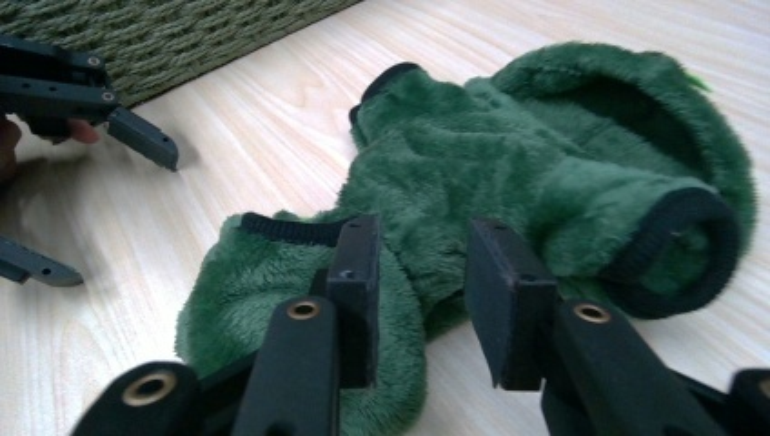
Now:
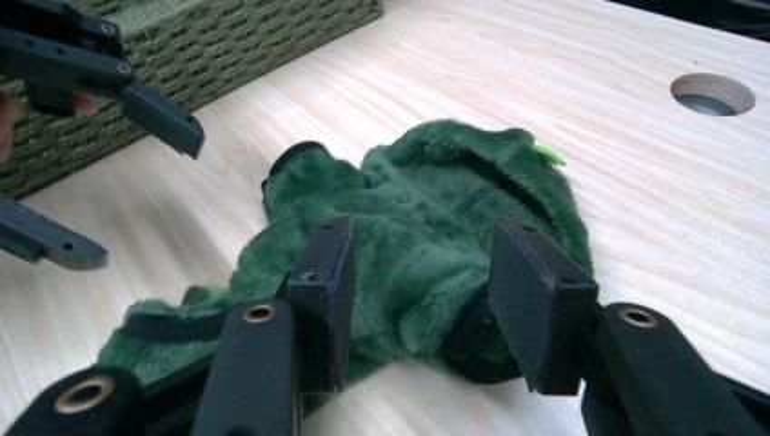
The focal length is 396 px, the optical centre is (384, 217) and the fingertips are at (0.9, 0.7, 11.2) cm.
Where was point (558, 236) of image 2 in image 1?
[709, 167]
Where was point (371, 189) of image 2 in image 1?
[485, 112]
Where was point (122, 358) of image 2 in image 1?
[247, 252]
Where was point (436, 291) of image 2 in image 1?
[602, 202]
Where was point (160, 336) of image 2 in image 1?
[284, 235]
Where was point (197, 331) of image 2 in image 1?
[320, 235]
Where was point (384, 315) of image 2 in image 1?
[528, 233]
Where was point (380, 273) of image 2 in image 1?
[524, 185]
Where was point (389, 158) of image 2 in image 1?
[496, 86]
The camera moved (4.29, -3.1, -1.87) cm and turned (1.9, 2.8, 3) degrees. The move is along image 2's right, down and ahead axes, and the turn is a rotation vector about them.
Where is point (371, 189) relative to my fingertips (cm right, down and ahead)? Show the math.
In image 1: (485, 112)
Lens distortion: small
With the camera's turn undone = (485, 112) rotated by (-1.9, -2.8, -3) degrees = (459, 122)
Shift in x = 459 − 371 = 88 px
Pixels from centre = 459 − 384 = 75 px
Depth = (focal length × move right − pixels from centre × move ahead) ÷ shift = (396 × 4.29 − 75 × (-1.87)) ÷ 88 = (1698.84 − (-140.25)) ÷ 88 = 1839.09 ÷ 88 = 20.9 cm
Right of the camera = (x − centre x) × depth ÷ focal length = (371 − 384) × 20.9 ÷ 396 = -0.7 cm
Down from the camera = (y − centre y) × depth ÷ focal length = (189 − 217) × 20.9 ÷ 396 = -1.5 cm
Offset = (right, down, depth) − fingertips = (-0.7, -1.5, 20.9) − (0.9, 0.7, 11.2) = (-1.6, -2.2, 9.7) cm
Is that point where the fingertips would close? no
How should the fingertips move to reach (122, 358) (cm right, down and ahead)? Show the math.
In image 1: (247, 252)
Lens distortion: small
With the camera's turn undone = (247, 252) rotated by (-1.9, -2.8, -3) degrees = (227, 274)
Shift in x = 227 − 122 = 105 px
Pixels from centre = 227 − 384 = -157 px
Depth = (focal length × move right − pixels from centre × move ahead) ÷ shift = (396 × 4.29 − (-157) × (-1.87)) ÷ 105 = (1698.84 − 293.59) ÷ 105 = 1405.25 ÷ 105 = 13.4 cm
Right of the camera = (x − centre x) × depth ÷ focal length = (122 − 384) × 13.4 ÷ 396 = -8.9 cm
Down from the camera = (y − centre y) × depth ÷ focal length = (358 − 217) × 13.4 ÷ 396 = 4.8 cm
Offset = (right, down, depth) − fingertips = (-8.9, 4.8, 13.4) − (0.9, 0.7, 11.2) = (-9.8, 4.1, 2.2) cm
Is that point where the fingertips would close? no
